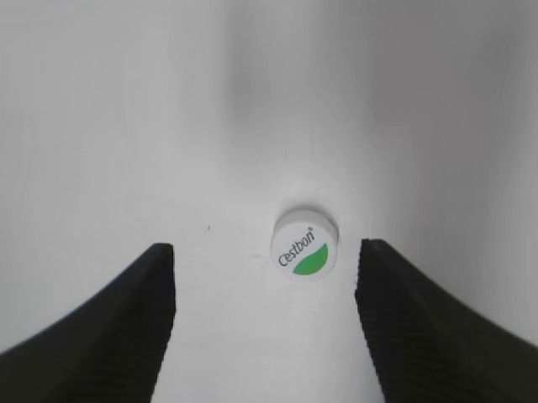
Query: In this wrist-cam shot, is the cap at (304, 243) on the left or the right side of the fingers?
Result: Right.
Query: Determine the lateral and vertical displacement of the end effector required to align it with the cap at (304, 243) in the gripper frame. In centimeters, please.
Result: Right 1.8 cm; down 2.8 cm.
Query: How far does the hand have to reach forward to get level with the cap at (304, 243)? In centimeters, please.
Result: 5.9 cm.
